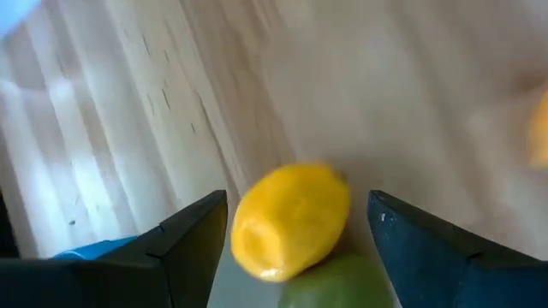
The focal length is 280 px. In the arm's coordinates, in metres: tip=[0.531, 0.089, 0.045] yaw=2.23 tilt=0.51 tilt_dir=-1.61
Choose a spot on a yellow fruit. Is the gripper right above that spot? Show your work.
Yellow fruit: at (301, 230)
Where the gripper would land: (326, 189)
Offset right in the picture ≈ -0.001 m
Offset up in the picture ≈ -0.011 m
Picture right, in the arm's axes = (cos(yaw), sin(yaw)) = (cos(2.23), sin(2.23)) = (-0.612, 0.790)
Picture up, in the arm's axes = (-sin(yaw), cos(yaw)) = (-0.790, -0.612)
Move = offset right × picture right + offset up × picture up = -0.001 × (-0.612, 0.790) + (-0.011) × (-0.790, -0.612) = (0.009, 0.006) m
Target = tip + move = (0.531, 0.089) + (0.009, 0.006) = (0.540, 0.095) m
Length of the move = √(0.009² + 0.006²) = 0.011 m
Lined up (within 0.02 m)? 0.011 < 0.02, so yes
